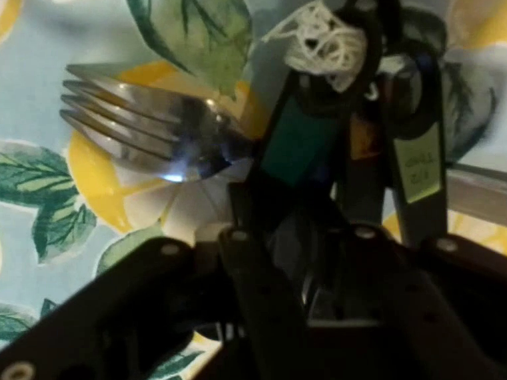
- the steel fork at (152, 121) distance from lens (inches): 6.4
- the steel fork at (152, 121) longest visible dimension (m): 0.066
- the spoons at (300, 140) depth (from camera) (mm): 150
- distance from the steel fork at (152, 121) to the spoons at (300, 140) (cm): 4.9
